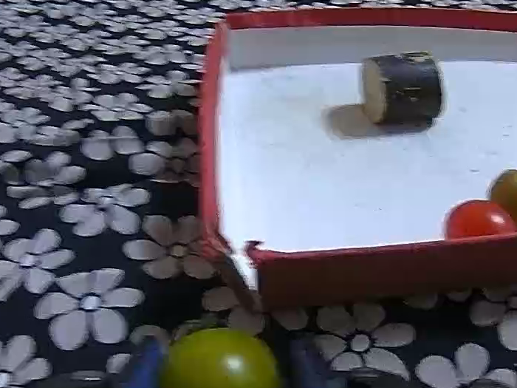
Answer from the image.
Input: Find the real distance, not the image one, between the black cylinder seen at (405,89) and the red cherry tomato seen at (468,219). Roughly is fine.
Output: Around 4 in.
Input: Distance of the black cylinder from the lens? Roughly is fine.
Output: Around 10 in.
